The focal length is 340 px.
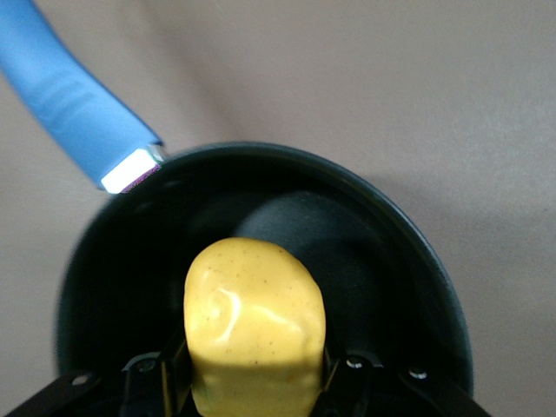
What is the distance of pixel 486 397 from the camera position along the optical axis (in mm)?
185

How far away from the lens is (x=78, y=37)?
23.8 centimetres

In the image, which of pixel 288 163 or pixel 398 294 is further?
pixel 398 294

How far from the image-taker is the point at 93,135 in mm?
140

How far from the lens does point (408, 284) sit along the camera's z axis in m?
0.169

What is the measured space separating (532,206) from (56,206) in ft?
1.022

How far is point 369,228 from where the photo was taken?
0.188 meters

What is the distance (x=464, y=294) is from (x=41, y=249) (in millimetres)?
294

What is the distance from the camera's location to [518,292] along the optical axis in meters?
0.182

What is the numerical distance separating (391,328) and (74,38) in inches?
11.32

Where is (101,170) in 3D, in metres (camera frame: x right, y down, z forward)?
(-0.077, -0.017, 0.144)

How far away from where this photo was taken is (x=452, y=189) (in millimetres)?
188

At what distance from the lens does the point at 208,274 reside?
12.4cm

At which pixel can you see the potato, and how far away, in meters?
(254, 327), 0.118 meters

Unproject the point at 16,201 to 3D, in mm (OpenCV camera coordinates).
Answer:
(-205, -6, 258)

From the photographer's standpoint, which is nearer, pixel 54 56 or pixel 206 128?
pixel 54 56

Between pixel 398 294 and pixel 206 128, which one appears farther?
pixel 206 128

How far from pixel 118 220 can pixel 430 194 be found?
16.3 centimetres
